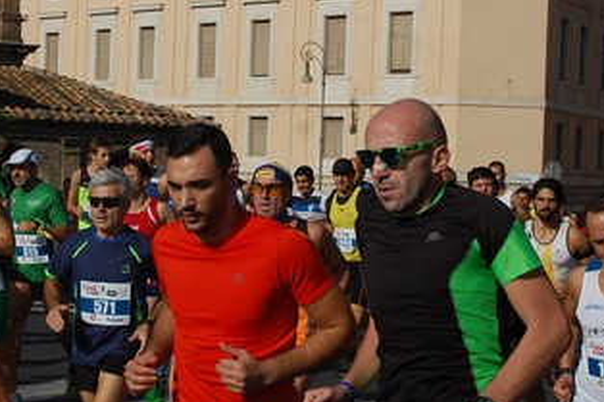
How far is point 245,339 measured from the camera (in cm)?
541

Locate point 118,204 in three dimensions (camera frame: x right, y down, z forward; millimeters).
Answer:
(-1118, 25, 8808)

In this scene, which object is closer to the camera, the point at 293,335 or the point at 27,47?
the point at 293,335

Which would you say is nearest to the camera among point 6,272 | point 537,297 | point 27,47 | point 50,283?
point 537,297

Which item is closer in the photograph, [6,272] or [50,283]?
[50,283]

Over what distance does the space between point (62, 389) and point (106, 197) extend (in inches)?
182

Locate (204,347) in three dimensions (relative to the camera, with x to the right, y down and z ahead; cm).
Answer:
(-36, 55, 546)

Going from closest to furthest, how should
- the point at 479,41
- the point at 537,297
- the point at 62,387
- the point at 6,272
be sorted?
the point at 537,297
the point at 6,272
the point at 62,387
the point at 479,41

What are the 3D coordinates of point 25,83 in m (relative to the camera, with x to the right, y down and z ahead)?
(-6.77, -2.87, 35.26)

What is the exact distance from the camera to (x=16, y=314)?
12.0 m

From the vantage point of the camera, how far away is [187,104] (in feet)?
190

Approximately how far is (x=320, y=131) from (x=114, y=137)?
2009 centimetres

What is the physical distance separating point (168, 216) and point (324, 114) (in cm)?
4251

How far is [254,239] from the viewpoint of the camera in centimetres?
546

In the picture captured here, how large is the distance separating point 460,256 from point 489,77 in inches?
1889

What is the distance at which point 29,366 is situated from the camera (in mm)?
14400

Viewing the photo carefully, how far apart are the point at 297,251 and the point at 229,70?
5188cm

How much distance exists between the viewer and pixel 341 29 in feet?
180

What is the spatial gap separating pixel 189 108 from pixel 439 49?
11.0 meters

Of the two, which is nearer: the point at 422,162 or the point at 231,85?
the point at 422,162

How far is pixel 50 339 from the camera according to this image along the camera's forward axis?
16.7 m

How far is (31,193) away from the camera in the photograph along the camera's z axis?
12278 mm

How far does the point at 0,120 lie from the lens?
97.5 feet
